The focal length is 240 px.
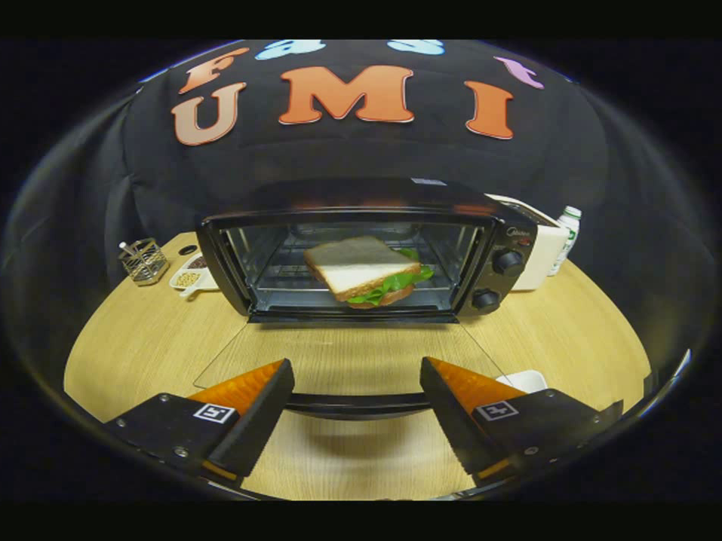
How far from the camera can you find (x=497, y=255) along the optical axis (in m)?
0.223

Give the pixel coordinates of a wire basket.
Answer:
(144,261)

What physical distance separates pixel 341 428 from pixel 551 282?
0.516 metres

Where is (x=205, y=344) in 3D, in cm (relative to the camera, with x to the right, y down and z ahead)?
(-22.2, 12.1, 27.9)

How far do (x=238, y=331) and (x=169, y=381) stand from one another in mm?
147

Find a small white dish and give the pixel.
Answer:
(525, 380)

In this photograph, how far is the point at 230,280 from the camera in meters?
0.246

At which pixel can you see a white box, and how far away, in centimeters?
[544, 255], 30.4 centimeters

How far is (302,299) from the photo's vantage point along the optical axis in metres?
0.314

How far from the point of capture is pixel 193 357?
0.257 metres

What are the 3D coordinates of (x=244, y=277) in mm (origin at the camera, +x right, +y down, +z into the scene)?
(-137, 9, 263)

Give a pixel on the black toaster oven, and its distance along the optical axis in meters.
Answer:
(495, 248), 0.217 meters

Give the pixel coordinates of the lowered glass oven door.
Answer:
(351,361)

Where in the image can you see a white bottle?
(566, 236)

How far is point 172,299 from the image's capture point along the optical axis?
1.165 ft

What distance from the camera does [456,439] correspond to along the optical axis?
72 millimetres

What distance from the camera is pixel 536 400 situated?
65mm

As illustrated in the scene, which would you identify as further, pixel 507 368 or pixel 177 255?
pixel 177 255

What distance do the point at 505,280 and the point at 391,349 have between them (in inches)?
6.67

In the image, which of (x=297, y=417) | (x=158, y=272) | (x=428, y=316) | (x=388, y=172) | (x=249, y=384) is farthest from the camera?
(x=388, y=172)

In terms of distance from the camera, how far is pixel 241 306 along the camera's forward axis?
0.912ft

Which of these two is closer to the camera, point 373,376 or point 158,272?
point 373,376

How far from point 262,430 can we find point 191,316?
0.342 m
